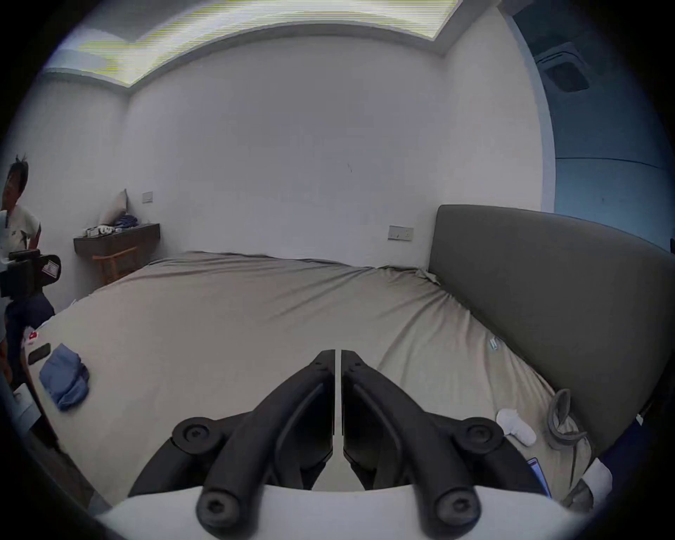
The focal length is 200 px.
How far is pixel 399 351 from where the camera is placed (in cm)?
55.4

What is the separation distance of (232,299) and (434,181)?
1410mm

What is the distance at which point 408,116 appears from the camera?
3.476 feet

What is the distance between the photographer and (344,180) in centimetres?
122.1

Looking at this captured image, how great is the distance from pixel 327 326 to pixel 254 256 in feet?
3.051

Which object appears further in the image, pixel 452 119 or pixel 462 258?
pixel 452 119

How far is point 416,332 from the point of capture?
0.652m

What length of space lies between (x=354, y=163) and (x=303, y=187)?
37.4 cm

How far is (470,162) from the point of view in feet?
3.402

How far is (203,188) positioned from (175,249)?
592 mm

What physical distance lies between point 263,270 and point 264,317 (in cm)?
51.3

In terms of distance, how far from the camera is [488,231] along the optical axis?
2.383 feet

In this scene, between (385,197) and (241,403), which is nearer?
(241,403)

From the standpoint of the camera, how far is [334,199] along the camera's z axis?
1.262 m

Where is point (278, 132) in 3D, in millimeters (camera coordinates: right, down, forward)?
(-397, -931, 1106)

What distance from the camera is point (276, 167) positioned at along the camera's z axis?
118.6cm

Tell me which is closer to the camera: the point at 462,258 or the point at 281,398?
the point at 281,398

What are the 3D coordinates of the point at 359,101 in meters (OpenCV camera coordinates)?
(0.149, -1.141, 1.036)

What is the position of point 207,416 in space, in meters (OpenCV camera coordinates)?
(-0.261, 0.294, 0.276)

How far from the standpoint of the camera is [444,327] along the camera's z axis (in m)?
0.687

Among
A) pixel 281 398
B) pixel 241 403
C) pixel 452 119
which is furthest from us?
pixel 452 119

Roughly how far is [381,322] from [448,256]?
2.295ft

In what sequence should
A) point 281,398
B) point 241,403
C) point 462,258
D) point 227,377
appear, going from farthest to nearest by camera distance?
point 462,258
point 227,377
point 241,403
point 281,398
